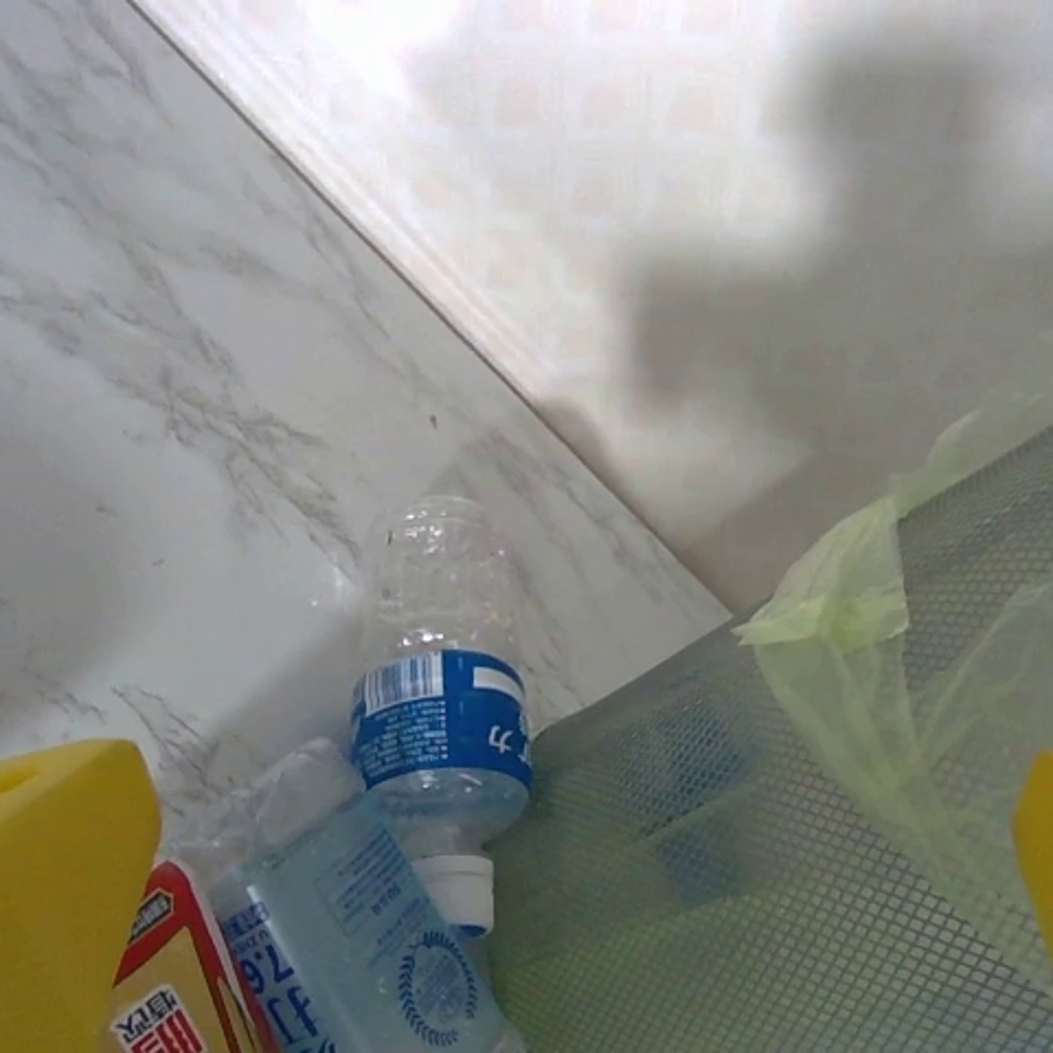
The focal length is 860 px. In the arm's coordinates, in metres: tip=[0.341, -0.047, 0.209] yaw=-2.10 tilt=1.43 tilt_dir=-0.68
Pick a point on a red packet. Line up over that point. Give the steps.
Red packet: at (180, 999)
Going straight down, the gripper lands: left of the image
Error right in the image: about 0.025 m
Error up in the image: about 0.016 m
Image right, in the arm's axes = (cos(yaw), sin(yaw)) = (cos(-2.10), sin(-2.10)) = (-0.505, -0.863)
Image up, in the arm's axes = (-sin(yaw), cos(yaw)) = (0.863, -0.505)
Move = error right * image right + error up * image up = 0.025 * (-0.505, -0.863) + 0.016 * (0.863, -0.505) = (0.001, -0.030) m
Goal = tip + move = (0.341, -0.047) + (0.001, -0.030) = (0.342, -0.077) m
Distance to move = sqrt(0.001^2 + (-0.030)^2) = 0.030 m
Lined up already (within 0.02 m)? 0.030 >= 0.02, so no
